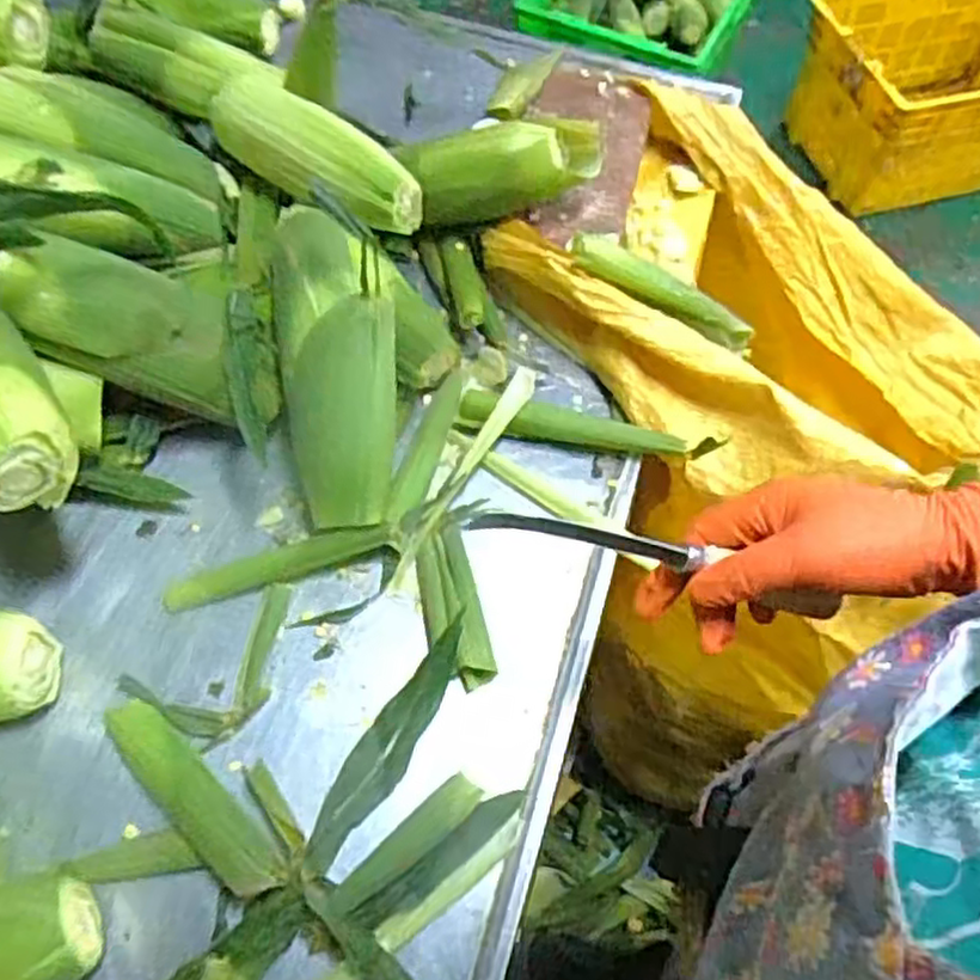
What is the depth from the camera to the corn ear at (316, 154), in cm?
67.7
